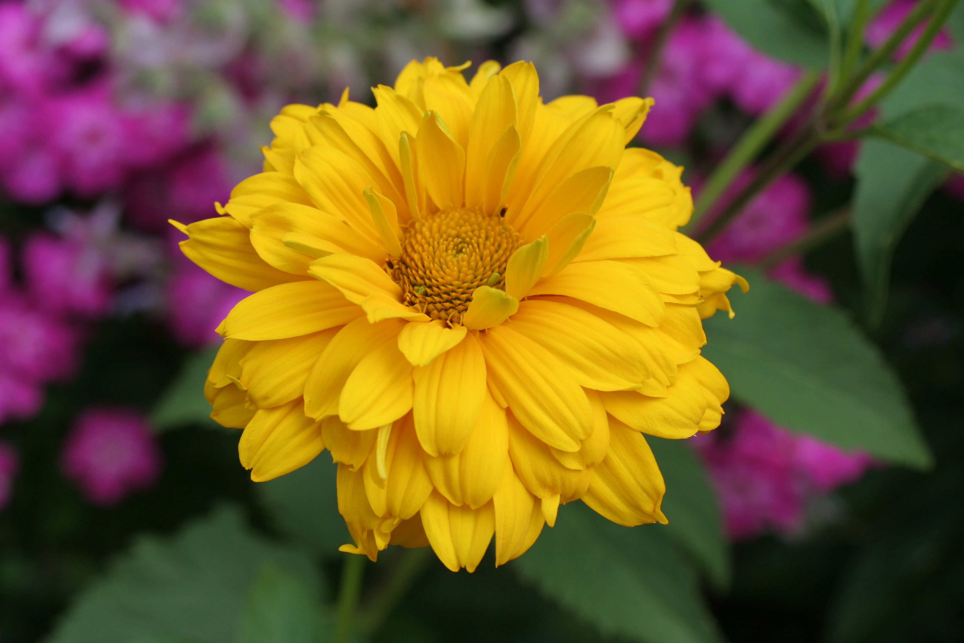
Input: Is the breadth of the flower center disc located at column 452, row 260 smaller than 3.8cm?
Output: Yes
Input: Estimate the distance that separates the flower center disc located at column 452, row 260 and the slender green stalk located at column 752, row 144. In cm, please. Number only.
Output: 7.8
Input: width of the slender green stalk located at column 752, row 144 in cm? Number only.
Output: 0.4
